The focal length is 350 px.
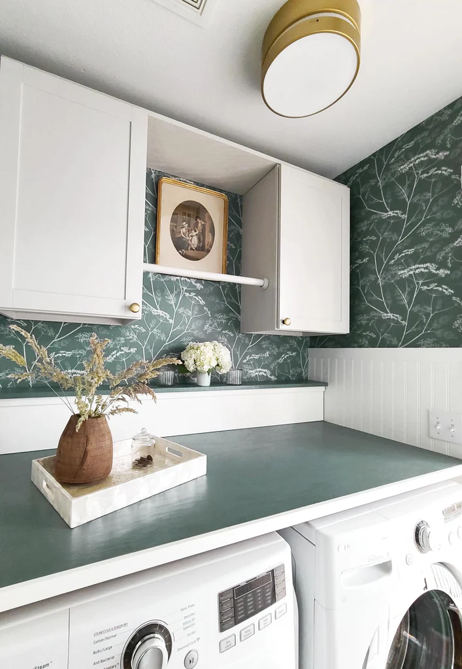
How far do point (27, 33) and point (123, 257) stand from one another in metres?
0.78

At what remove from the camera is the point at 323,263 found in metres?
1.75

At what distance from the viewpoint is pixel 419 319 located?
1540 millimetres

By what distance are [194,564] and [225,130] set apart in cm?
171

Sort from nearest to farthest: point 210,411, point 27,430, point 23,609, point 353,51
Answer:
1. point 23,609
2. point 353,51
3. point 27,430
4. point 210,411

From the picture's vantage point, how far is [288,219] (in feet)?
5.42

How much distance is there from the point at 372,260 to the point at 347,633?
5.04ft

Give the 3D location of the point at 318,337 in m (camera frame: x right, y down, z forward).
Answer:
(0.54, 0.02, 2.11)

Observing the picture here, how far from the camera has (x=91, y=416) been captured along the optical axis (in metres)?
0.93

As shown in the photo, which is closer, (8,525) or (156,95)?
(8,525)

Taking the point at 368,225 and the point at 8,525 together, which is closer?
the point at 8,525

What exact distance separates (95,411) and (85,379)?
0.31ft

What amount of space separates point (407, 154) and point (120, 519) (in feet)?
6.15

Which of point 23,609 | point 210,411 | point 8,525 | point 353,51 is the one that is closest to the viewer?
point 23,609

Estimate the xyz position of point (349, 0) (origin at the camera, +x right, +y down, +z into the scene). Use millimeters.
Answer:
(341, -956, 989)

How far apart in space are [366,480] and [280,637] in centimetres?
49

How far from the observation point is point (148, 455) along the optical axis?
117 centimetres

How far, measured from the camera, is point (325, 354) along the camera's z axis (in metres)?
2.03

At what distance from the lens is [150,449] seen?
1223 millimetres

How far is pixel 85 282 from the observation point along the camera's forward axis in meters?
1.23

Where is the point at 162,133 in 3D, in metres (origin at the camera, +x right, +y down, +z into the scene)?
(-0.29, -0.85, 1.47)

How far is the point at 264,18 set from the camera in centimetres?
108
